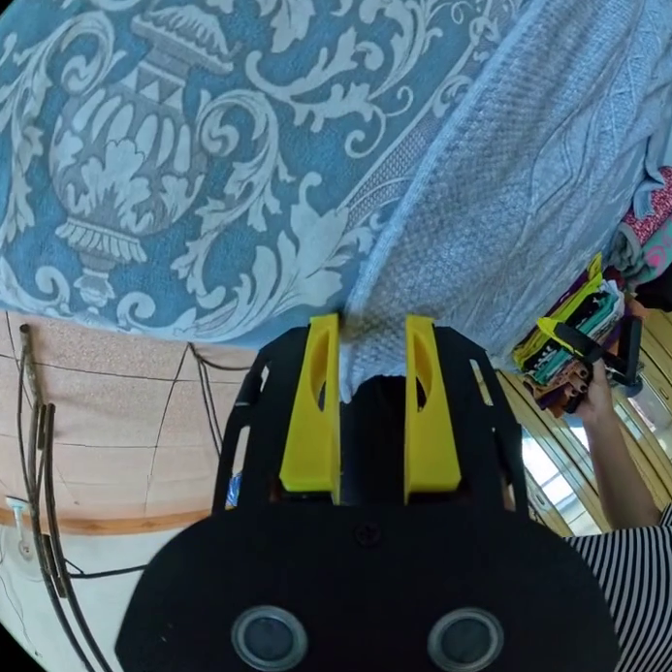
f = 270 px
Distance, the point at (263, 192) to the point at (367, 111), in centimeters?
Answer:
Approximately 7.3 cm.
Can you tell me whether the point at (501, 164) or the point at (367, 111) is closer to the camera?
Answer:
It's the point at (367, 111).
Let me know the depth of the point at (304, 214). I need it in centimeters.
Answer:
About 15.2 cm.
What's the depth to the point at (139, 400), in centimeters?
Answer:
Roughly 102.0 cm.
